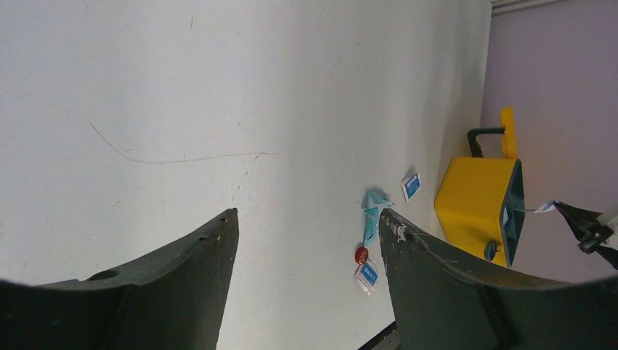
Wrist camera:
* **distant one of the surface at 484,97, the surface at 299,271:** surface at 484,97
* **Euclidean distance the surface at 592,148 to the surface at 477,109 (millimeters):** 266
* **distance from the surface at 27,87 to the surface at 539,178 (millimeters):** 981
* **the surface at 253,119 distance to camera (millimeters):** 301
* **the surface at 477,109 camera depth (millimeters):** 805
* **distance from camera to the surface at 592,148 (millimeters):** 730
